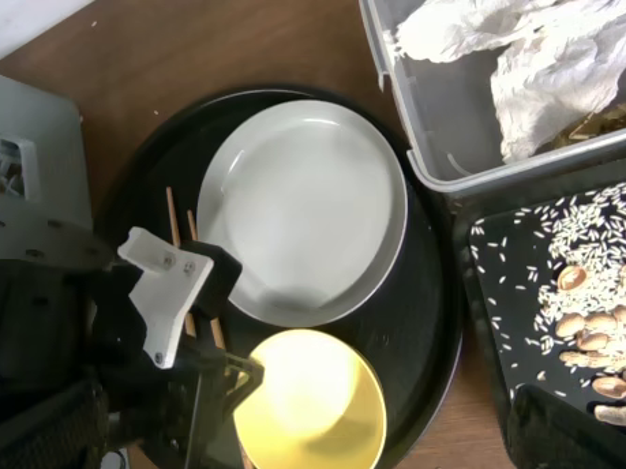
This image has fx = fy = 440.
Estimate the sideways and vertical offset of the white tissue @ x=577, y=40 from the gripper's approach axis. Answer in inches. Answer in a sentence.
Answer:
The sideways and vertical offset from the gripper's axis to the white tissue @ x=577, y=40 is 7.0 inches right and 2.9 inches up.
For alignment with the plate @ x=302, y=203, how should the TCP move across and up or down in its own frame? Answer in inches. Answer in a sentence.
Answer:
To center the plate @ x=302, y=203 on the tool axis, the gripper moves 0.2 inches left and 2.2 inches down.
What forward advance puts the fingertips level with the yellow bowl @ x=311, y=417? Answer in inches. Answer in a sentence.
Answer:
The gripper's remaining advance to be level with the yellow bowl @ x=311, y=417 is 8.0 inches.
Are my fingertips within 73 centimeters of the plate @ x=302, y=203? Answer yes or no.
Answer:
Yes.
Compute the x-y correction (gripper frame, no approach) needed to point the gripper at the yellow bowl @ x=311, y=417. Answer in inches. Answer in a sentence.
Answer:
The alignment correction needed for the yellow bowl @ x=311, y=417 in the gripper frame is 0.1 inches right and 8.4 inches down.
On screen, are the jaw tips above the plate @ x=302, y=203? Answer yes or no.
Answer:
No.
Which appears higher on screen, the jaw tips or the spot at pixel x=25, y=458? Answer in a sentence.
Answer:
In the image, the jaw tips appear higher than the spot at pixel x=25, y=458.
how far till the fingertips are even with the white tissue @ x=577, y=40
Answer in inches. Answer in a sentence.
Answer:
To be level with the white tissue @ x=577, y=40, the gripper must still advance 9.9 inches.
